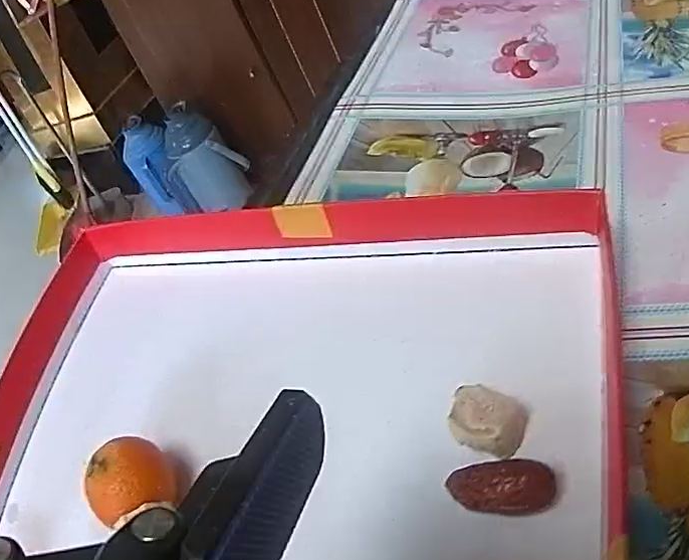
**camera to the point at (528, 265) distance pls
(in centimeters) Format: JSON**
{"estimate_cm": 22.7}

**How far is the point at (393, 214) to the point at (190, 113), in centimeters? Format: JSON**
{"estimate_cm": 142.2}

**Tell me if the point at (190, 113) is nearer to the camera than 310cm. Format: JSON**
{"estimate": true}

